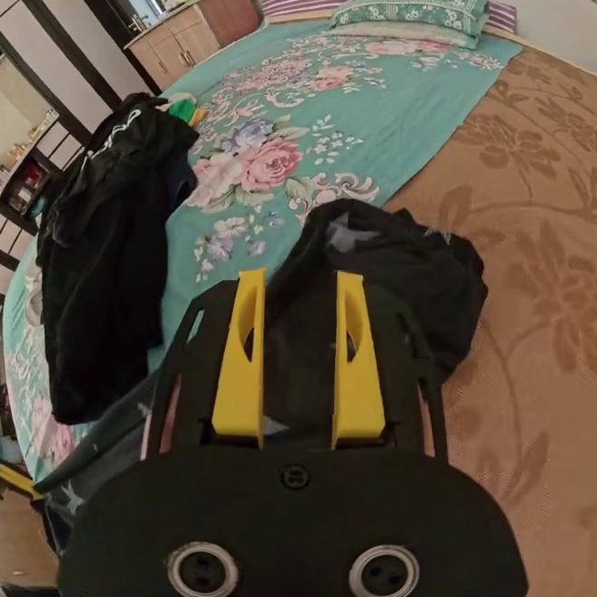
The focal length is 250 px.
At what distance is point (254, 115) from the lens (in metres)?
0.463

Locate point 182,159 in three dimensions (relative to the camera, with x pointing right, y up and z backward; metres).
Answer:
(-0.250, 0.297, -0.461)

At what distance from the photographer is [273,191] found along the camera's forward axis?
1.164 feet

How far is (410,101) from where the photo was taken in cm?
35.5

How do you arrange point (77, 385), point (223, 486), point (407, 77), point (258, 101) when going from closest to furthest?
point (223, 486)
point (77, 385)
point (407, 77)
point (258, 101)

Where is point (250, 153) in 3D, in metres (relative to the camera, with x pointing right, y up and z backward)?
(-0.086, 0.262, -0.407)

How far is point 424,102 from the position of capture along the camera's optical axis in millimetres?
346

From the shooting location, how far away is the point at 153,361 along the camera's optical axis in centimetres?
32.8

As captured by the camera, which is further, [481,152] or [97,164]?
[97,164]

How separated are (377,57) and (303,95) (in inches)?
10.54

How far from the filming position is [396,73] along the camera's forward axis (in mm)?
404

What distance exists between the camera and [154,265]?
35.5 cm

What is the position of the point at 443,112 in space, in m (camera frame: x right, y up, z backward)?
(0.259, 0.319, -0.328)

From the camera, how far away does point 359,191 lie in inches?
12.28

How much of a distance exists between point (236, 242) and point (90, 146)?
61.0 centimetres

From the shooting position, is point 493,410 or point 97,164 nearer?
point 493,410

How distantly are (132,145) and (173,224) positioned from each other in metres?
0.239

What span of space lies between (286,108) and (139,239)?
391 mm

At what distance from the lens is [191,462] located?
0.048 m

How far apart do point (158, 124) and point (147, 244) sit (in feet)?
1.124

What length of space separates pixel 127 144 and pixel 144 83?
2945mm

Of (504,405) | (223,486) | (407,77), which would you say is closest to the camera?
(223,486)
